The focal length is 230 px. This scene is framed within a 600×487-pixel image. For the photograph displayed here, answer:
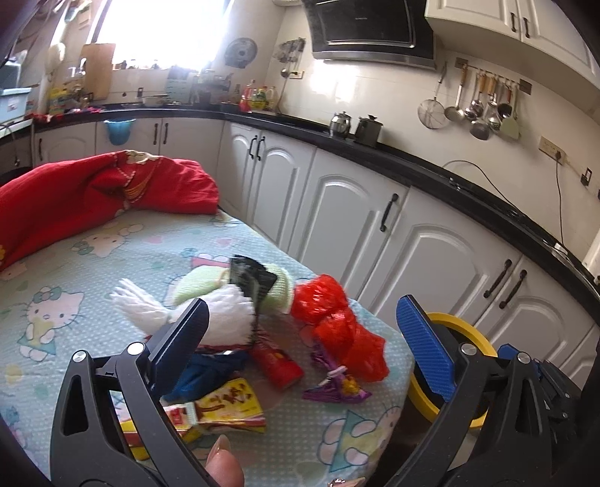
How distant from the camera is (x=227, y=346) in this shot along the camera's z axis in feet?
0.528

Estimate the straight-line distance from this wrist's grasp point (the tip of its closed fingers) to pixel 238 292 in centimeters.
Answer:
5.8

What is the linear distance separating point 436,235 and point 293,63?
176.7cm

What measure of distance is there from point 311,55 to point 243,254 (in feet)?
5.806

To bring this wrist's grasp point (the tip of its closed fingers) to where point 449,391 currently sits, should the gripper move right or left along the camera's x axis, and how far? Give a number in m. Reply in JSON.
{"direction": "right", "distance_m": 0.052}

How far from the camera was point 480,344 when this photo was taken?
349 millimetres

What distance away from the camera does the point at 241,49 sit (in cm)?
144.0

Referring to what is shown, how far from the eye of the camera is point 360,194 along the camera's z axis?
0.738m

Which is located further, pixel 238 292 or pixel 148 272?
pixel 148 272

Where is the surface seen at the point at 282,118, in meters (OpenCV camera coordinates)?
(-0.086, -0.601, 1.039)

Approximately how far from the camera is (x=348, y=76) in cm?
121.1

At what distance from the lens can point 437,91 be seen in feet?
2.817

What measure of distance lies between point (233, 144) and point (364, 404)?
54.84 inches

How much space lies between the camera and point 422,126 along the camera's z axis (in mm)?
984

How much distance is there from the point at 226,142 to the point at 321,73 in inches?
33.56

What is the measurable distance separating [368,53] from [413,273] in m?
1.245

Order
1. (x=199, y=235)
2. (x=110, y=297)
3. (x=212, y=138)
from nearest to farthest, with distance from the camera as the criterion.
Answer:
(x=110, y=297)
(x=199, y=235)
(x=212, y=138)

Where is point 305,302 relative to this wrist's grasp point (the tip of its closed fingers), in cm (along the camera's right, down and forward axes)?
(0.7, 3.2, 10.5)

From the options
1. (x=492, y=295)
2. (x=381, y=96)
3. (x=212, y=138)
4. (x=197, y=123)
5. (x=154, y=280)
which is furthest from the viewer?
(x=212, y=138)

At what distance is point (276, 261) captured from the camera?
36.3 centimetres

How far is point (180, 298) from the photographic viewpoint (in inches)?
8.48

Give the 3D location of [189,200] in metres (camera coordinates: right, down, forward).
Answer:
(-0.210, -0.072, 0.402)

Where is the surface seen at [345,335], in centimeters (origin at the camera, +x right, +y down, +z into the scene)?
(4.2, 8.9, 19.8)

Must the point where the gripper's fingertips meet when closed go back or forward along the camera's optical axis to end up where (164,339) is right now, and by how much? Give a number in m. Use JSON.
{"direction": "back", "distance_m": 0.059}

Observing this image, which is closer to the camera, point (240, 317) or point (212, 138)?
point (240, 317)

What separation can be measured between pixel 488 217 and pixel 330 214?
21.64 inches
